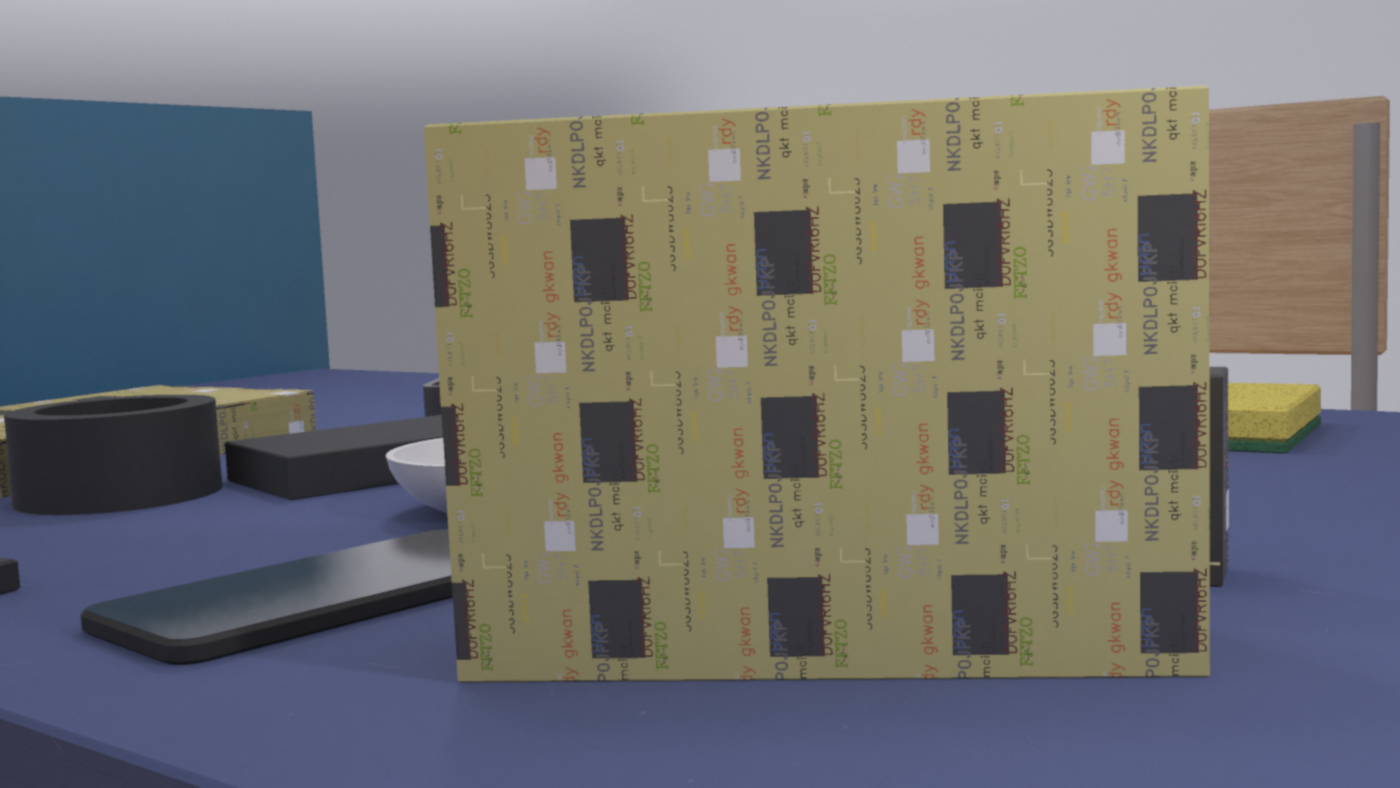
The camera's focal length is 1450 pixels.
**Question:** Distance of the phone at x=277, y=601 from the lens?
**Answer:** 19.4 inches

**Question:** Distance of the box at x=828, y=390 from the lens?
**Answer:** 15.8 inches

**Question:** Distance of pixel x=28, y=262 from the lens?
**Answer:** 49.6 inches

